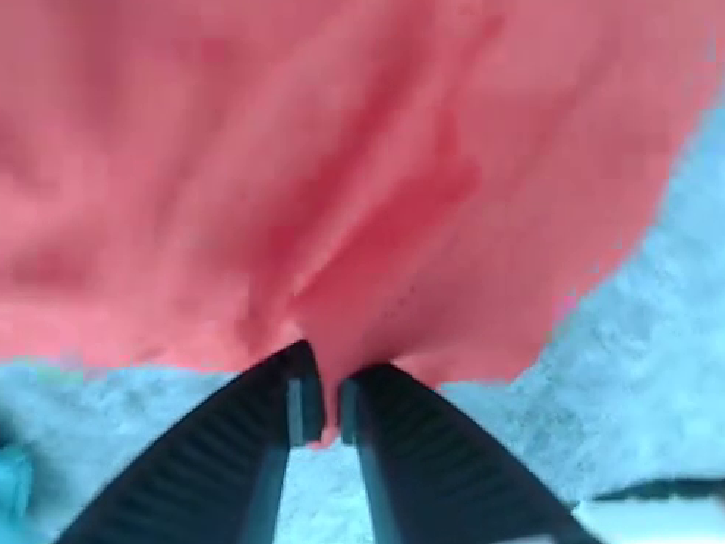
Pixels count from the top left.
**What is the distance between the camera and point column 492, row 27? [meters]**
The camera is 0.122 meters from point column 492, row 27.

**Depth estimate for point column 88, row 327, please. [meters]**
Its depth is about 0.143 meters.

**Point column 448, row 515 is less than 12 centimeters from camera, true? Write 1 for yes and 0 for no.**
1

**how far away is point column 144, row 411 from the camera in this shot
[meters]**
Depth: 0.177 meters.

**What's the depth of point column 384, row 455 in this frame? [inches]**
The depth is 4.0 inches.

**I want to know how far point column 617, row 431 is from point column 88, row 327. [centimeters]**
Estimated: 15.4 centimeters.

